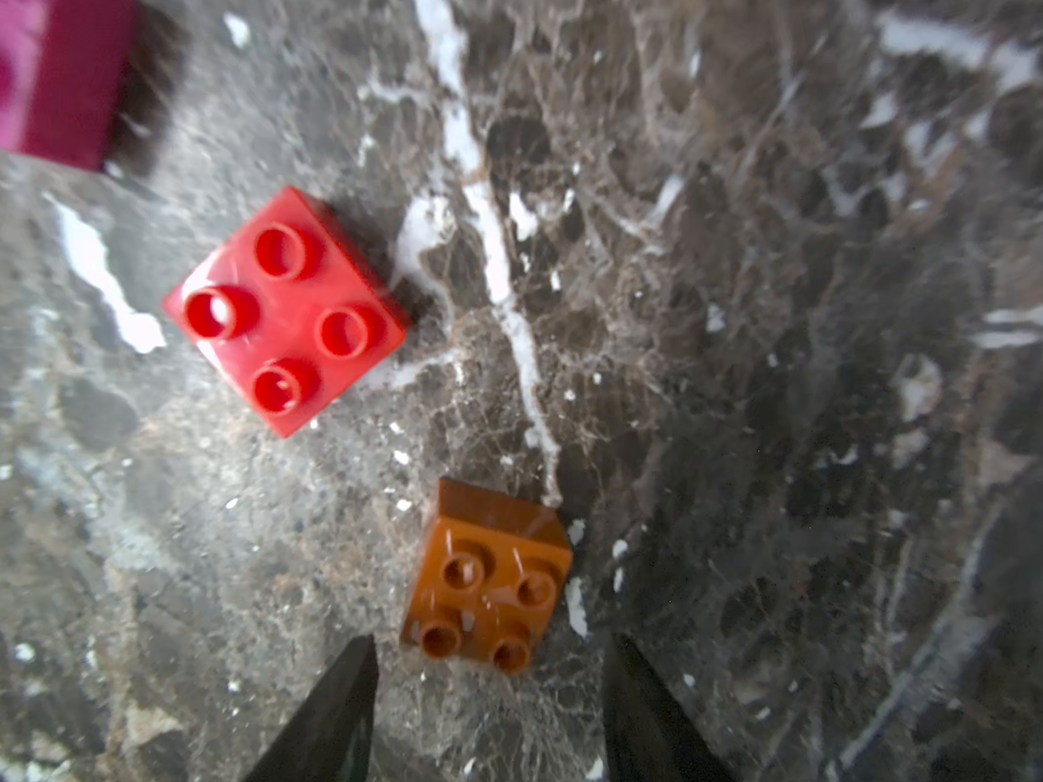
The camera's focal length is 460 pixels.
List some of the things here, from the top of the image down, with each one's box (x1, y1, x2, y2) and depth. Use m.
red toy brick: [163, 188, 408, 438]; 0.084 m
orange toy brick: [402, 478, 572, 674]; 0.098 m

